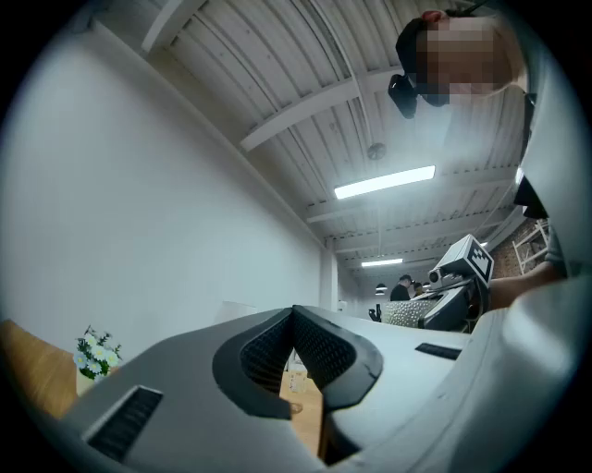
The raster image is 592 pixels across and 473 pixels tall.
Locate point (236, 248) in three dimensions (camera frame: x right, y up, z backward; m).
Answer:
(-0.494, -0.127, -1.103)

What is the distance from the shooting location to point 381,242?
97.72 inches

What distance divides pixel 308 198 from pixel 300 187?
24.2 centimetres

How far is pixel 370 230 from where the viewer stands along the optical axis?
260.3 cm

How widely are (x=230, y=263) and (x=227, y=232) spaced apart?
0.832 ft

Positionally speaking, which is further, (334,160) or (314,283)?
(314,283)

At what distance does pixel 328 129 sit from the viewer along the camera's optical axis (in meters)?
1.122

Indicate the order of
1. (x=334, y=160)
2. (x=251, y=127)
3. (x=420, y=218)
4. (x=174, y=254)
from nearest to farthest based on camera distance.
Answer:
(x=174, y=254) → (x=251, y=127) → (x=334, y=160) → (x=420, y=218)

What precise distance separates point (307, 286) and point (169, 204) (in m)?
1.906

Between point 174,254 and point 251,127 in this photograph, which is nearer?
point 174,254

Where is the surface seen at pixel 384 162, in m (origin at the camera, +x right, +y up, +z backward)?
(0.995, 0.808, -1.313)

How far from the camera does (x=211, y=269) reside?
2.931 ft

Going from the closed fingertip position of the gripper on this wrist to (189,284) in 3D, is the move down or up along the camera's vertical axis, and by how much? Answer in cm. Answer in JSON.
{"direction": "down", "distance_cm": 27.1}

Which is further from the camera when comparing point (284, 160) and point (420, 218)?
point (420, 218)

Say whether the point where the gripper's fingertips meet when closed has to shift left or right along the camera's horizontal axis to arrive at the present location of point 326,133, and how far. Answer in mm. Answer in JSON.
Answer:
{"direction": "right", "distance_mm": 292}

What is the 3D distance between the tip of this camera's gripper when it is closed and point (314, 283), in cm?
225.2

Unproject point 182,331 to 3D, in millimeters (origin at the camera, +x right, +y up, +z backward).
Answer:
(-701, -607, -615)

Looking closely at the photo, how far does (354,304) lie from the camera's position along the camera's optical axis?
4.120 m

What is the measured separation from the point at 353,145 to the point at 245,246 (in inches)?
57.00

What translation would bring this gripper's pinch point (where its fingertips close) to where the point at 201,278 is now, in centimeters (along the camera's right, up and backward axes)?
(-64.9, -25.2, -70.6)

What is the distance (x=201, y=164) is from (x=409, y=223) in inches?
125.65

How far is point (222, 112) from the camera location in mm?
944

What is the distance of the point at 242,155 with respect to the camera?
3.716 ft

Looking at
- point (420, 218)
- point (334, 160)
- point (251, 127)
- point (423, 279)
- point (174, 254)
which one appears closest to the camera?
point (174, 254)

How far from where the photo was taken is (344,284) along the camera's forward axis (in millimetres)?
3860

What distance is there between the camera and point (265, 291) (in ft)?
4.219

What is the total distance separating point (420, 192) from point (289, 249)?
6.075ft
